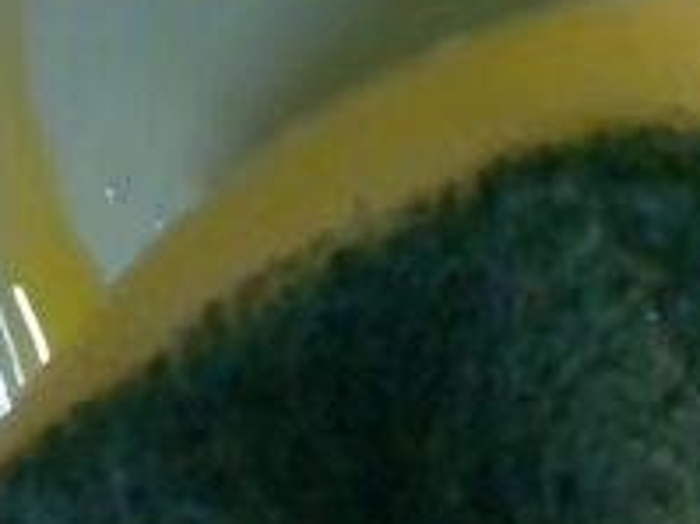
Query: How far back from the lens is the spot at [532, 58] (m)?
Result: 0.083
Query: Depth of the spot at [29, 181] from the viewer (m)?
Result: 0.096
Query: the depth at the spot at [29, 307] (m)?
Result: 0.101
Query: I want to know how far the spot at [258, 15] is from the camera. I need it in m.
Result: 0.088
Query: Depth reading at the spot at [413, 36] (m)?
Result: 0.087
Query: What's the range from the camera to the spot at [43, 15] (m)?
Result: 0.089
